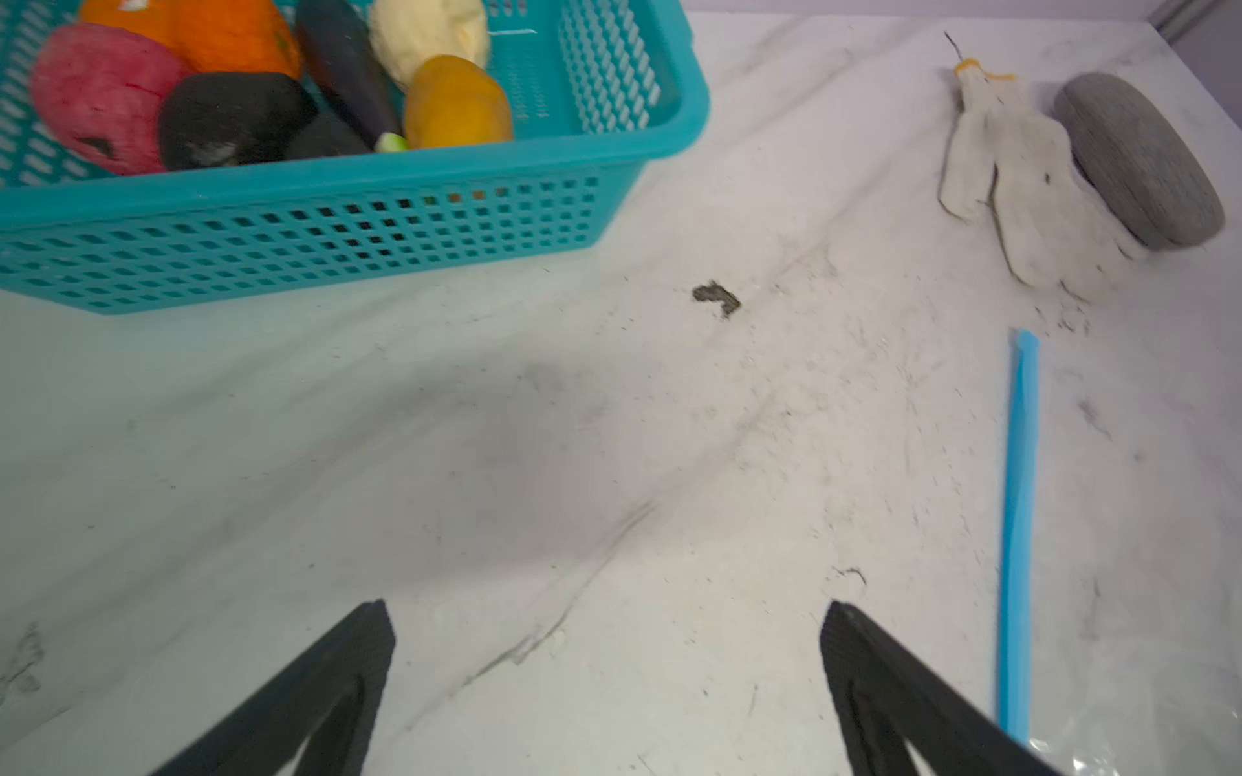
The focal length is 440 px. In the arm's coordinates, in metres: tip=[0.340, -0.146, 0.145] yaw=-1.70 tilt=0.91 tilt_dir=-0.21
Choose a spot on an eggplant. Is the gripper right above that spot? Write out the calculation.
Eggplant: at (334, 36)
Spot straight below the gripper: (578, 618)
Gap right in the image ≈ -0.160 m
Gap up in the image ≈ 0.299 m
Image right, in the arm's axes = (cos(yaw), sin(yaw)) = (cos(-1.70), sin(-1.70)) = (-0.129, -0.992)
Image up, in the arm's axes = (-sin(yaw), cos(yaw)) = (0.992, -0.129)
Move = gap right × image right + gap up × image up = -0.160 × (-0.129, -0.992) + 0.299 × (0.992, -0.129) = (0.317, 0.120) m
New position = tip + move = (0.340, -0.146) + (0.317, 0.120) = (0.657, -0.026) m
Length of the move = √(0.317² + 0.120²) = 0.339 m
Lined up (within 0.02 m)? 0.339 ≥ 0.02, so no
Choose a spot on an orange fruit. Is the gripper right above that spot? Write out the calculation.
Orange fruit: at (459, 111)
Spot straight below the gripper: (578, 618)
Gap right in the image ≈ -0.071 m
Gap up in the image ≈ 0.223 m
Image right, in the arm's axes = (cos(yaw), sin(yaw)) = (cos(-1.70), sin(-1.70)) = (-0.129, -0.992)
Image up, in the arm's axes = (-sin(yaw), cos(yaw)) = (0.992, -0.129)
Move = gap right × image right + gap up × image up = -0.071 × (-0.129, -0.992) + 0.223 × (0.992, -0.129) = (0.230, 0.042) m
New position = tip + move = (0.340, -0.146) + (0.230, 0.042) = (0.570, -0.104) m
Length of the move = √(0.230² + 0.042²) = 0.234 m
Lined up (within 0.02 m)? 0.234 ≥ 0.02, so no
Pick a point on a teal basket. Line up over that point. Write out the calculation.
Teal basket: at (110, 244)
Spot straight below the gripper: (578, 618)
Gap right in the image ≈ -0.196 m
Gap up in the image ≈ 0.130 m
Image right, in the arm's axes = (cos(yaw), sin(yaw)) = (cos(-1.70), sin(-1.70)) = (-0.129, -0.992)
Image up, in the arm's axes = (-sin(yaw), cos(yaw)) = (0.992, -0.129)
Move = gap right × image right + gap up × image up = -0.196 × (-0.129, -0.992) + 0.130 × (0.992, -0.129) = (0.154, 0.178) m
New position = tip + move = (0.340, -0.146) + (0.154, 0.178) = (0.494, 0.032) m
Length of the move = √(0.154² + 0.178²) = 0.235 m
Lined up to begin with (within 0.02 m)? 0.235 ≥ 0.02, so no
